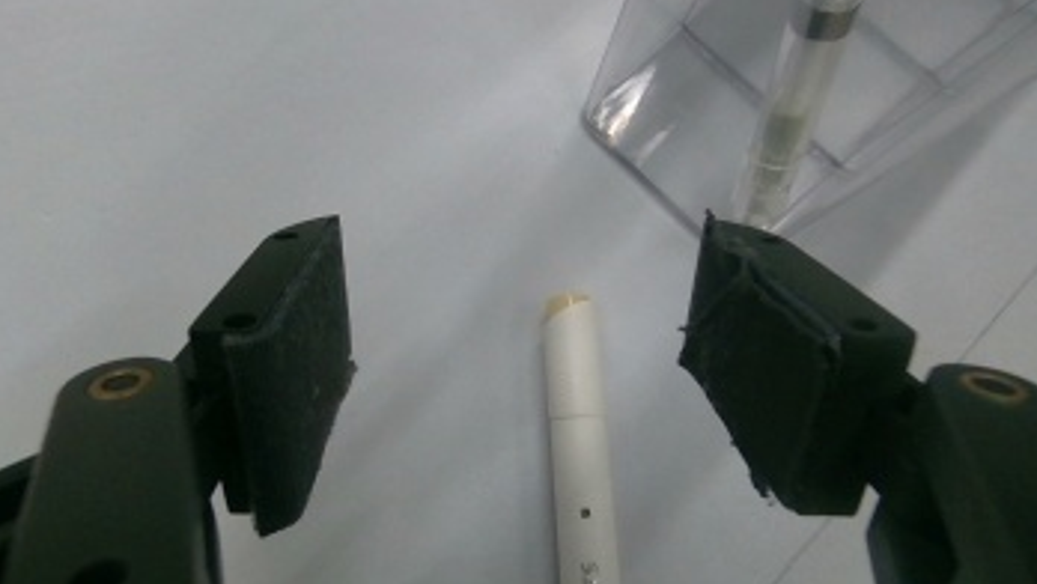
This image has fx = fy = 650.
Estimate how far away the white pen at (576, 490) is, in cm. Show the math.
Real span ≈ 1.3 cm
Edge pixels: (551, 493), (611, 488)
Span in the image = √((611 − 551)² + (493 − 488)²) = 60 px
Distance from the camera = focal length × real span ÷ span in the image = 650 × 1.3 ÷ 60 = 14.1 cm
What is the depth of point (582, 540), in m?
0.138
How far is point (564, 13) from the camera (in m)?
0.176
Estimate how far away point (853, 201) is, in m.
0.168
